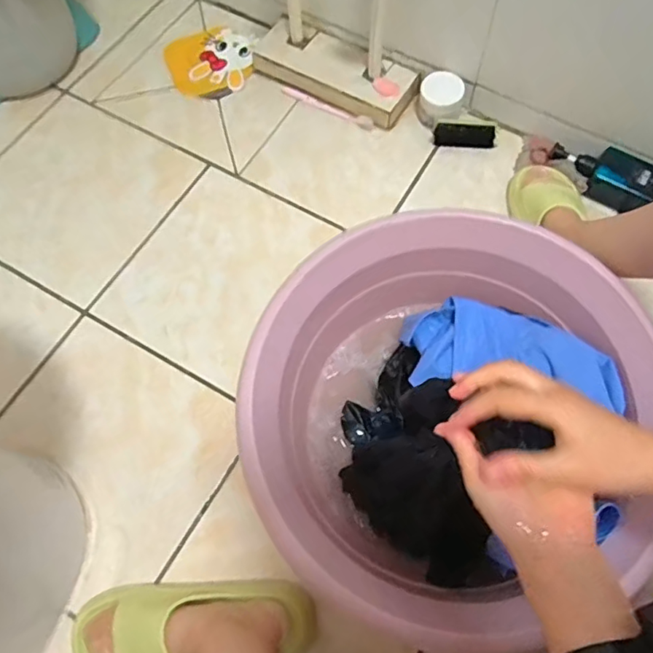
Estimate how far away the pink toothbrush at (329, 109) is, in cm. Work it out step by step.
Edges: (281, 90), (375, 126)
Actual size across the line of sight ≈ 17.2 cm
Apparent size = sqrt((375 - 281)^2 + (126 - 90)^2) = 101 px
Focal length ≈ 540 px
Distance = focal length * actual size / apparent size = 540 * 17.2 / 101 = 92.0 cm
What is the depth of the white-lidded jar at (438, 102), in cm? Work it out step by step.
Edges: (434, 70), (434, 126)
Actual size across the line of sight ≈ 9.3 cm
Apparent size = 126 - 70 = 56 px
Distance = focal length * actual size / apparent size = 540 * 9.3 / 56 = 89.7 cm
